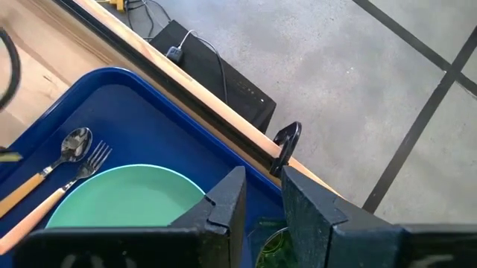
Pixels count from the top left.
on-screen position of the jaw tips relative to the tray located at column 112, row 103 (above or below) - below
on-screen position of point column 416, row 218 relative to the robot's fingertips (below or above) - below
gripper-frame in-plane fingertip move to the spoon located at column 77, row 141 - left by 0.267 m, down by 0.085 m
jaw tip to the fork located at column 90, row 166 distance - 0.367 m
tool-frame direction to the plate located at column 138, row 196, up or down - down
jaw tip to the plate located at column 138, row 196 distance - 0.327 m
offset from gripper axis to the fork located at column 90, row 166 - left by 0.250 m, down by 0.123 m
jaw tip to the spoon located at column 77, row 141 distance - 0.374 m
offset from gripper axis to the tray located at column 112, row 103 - left by 0.228 m, down by 0.036 m
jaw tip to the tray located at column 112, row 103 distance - 0.374 m
